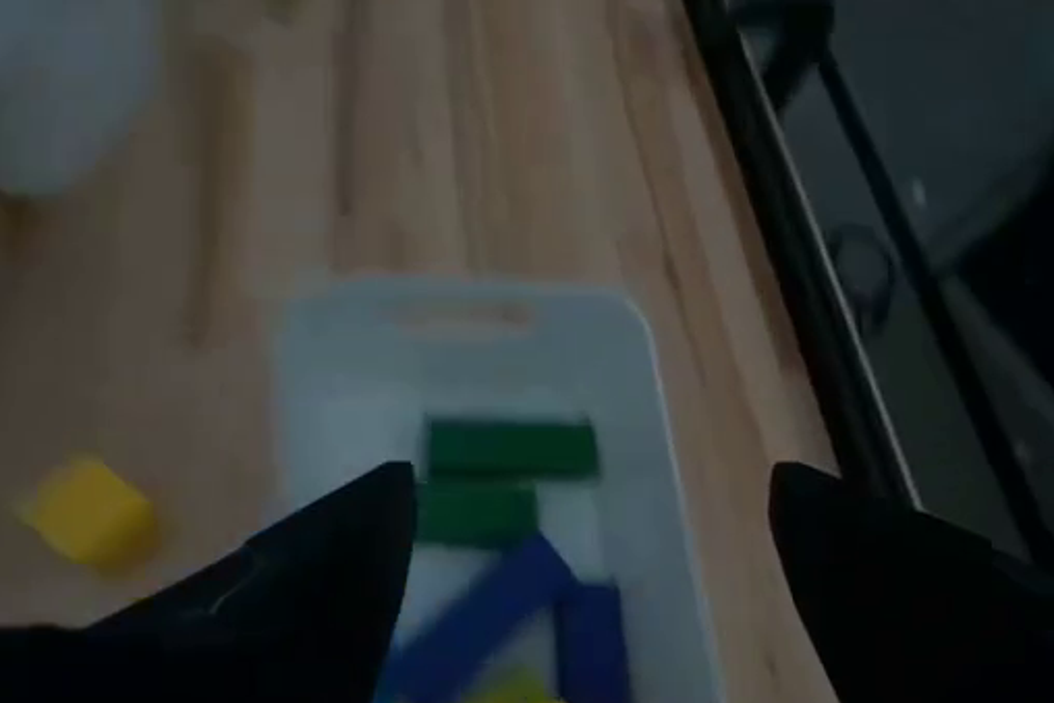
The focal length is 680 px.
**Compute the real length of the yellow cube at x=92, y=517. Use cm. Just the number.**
4.5

